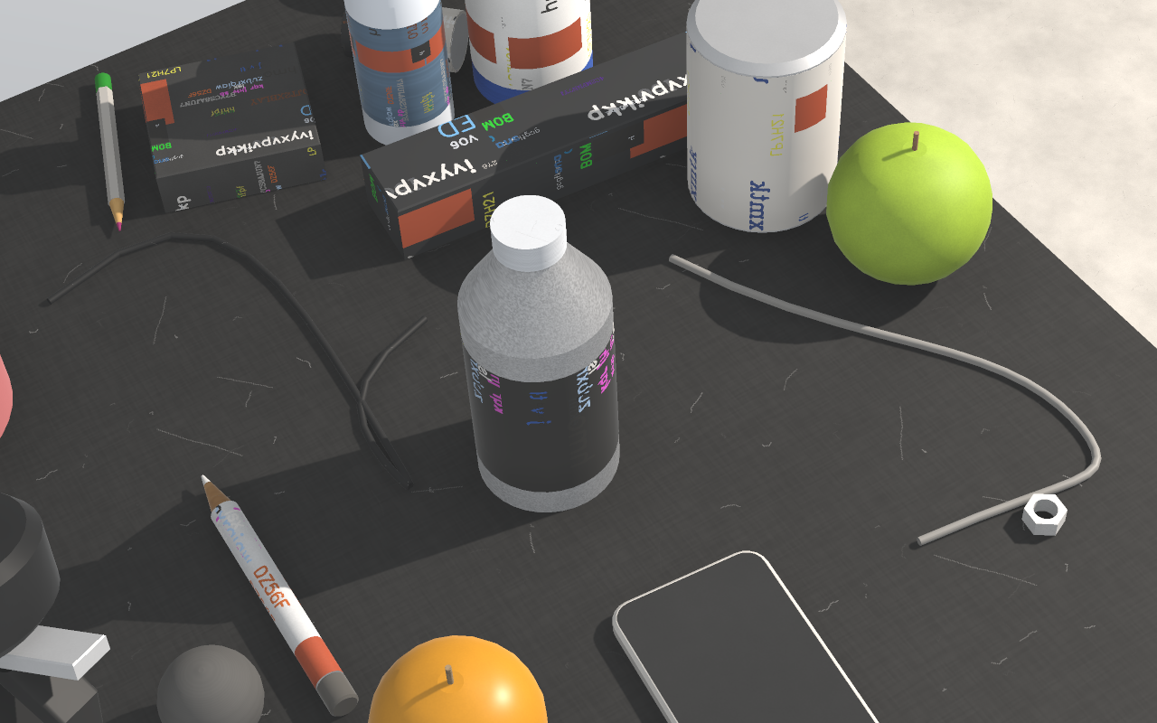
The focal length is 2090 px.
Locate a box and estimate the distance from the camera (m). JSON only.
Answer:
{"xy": [230, 127], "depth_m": 1.055}

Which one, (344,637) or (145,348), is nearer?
(344,637)

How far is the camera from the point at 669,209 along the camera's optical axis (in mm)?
1040

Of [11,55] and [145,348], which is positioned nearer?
[145,348]

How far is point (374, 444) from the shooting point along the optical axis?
3.107 ft

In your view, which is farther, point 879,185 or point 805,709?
point 879,185

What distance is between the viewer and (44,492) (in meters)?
0.942

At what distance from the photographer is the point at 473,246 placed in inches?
40.53

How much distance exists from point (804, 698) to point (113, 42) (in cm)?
83.2

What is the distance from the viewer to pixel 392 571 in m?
0.906

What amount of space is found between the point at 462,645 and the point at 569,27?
0.377 meters

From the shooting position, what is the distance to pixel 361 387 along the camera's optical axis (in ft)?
3.183

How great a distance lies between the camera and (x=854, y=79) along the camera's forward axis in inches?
43.13

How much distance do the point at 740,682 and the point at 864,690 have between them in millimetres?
52

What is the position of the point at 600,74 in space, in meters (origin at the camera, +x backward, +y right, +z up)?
(-1.055, 0.011, 0.145)

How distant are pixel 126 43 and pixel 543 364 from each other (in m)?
0.735

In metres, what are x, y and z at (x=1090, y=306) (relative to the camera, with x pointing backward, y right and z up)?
(-0.986, 0.242, 0.026)

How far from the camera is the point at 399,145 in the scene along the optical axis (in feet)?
3.372
